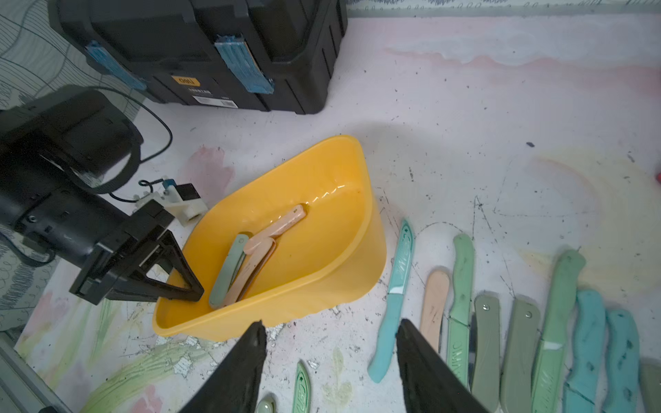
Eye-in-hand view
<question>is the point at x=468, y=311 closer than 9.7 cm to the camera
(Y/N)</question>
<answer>N</answer>
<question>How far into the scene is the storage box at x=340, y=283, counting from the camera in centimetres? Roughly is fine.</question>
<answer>18</answer>
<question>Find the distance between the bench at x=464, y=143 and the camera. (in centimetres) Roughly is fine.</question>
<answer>30</answer>
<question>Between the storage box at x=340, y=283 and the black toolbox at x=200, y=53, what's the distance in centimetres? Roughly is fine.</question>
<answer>32</answer>
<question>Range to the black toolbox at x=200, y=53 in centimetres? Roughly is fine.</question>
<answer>30</answer>
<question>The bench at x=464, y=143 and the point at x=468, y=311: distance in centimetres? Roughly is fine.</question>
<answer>19</answer>
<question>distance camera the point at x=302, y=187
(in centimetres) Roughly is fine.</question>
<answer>31</answer>
